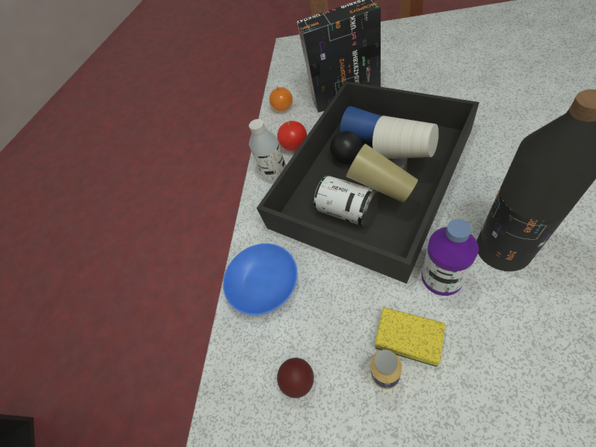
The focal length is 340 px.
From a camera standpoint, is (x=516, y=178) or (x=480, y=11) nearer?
(x=516, y=178)

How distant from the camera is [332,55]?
77.6cm

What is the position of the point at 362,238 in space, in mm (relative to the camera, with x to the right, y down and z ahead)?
(125, 28, 661)

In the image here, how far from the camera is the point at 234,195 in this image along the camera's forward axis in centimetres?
180.1

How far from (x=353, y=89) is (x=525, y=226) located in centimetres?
50.9

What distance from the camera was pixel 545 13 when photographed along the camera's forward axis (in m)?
0.928

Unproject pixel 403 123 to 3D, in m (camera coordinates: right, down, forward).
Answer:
(0.195, -0.186, 0.634)

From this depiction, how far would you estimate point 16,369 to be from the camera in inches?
59.09

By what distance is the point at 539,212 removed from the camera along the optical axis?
0.437 m

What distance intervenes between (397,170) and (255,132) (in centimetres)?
28.5

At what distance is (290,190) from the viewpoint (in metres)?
0.739

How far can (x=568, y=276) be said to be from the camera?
0.551 m

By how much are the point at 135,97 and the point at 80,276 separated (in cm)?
146.3

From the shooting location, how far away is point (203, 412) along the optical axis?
1.805ft

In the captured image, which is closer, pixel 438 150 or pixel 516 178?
pixel 516 178

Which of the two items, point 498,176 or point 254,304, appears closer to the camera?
point 254,304

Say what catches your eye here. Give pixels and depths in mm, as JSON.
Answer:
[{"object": "bottle", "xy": [266, 151], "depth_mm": 706}, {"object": "sponge", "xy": [410, 336], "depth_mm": 522}, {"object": "cup", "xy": [404, 138], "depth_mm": 625}, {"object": "can", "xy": [346, 200], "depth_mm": 633}]

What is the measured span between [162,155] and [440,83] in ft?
5.665
